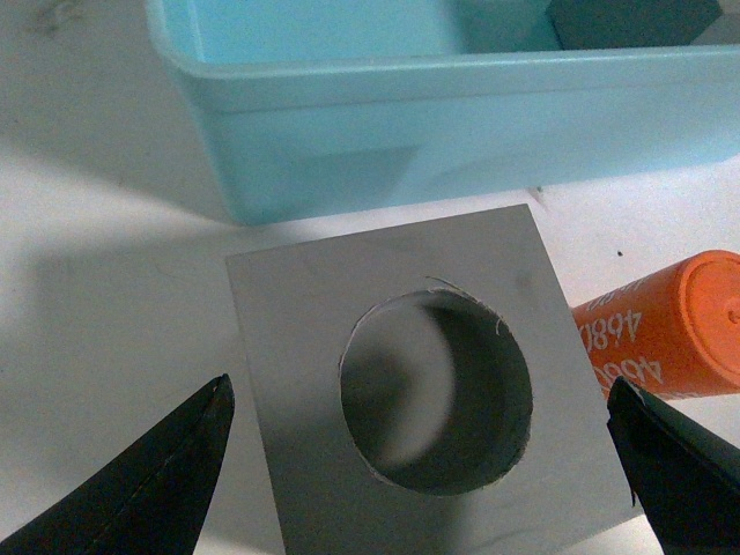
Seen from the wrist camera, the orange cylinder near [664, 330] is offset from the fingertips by 85mm to the right.
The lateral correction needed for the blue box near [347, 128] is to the left.
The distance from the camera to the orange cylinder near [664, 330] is 146mm.
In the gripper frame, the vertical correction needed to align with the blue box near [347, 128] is 41mm up.
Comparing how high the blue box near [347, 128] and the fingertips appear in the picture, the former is higher.
